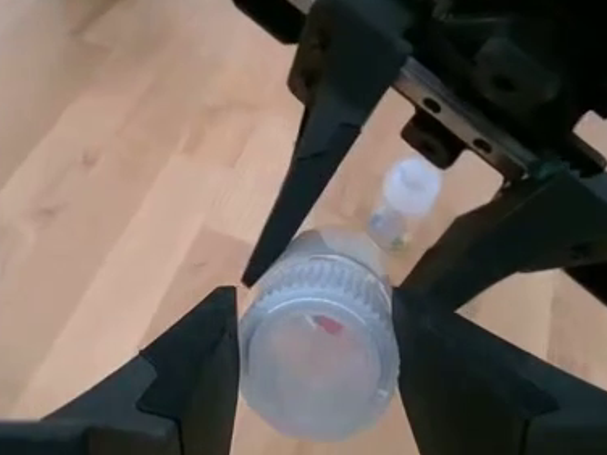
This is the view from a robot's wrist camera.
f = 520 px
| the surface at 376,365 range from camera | 3.8 in |
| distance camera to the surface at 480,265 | 5.7 in |
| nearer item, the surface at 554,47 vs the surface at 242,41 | the surface at 554,47 |
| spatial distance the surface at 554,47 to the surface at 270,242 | 3.6 in |
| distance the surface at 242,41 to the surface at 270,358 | 15.9 in |
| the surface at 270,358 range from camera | 3.8 in |
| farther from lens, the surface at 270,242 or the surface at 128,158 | the surface at 128,158 |
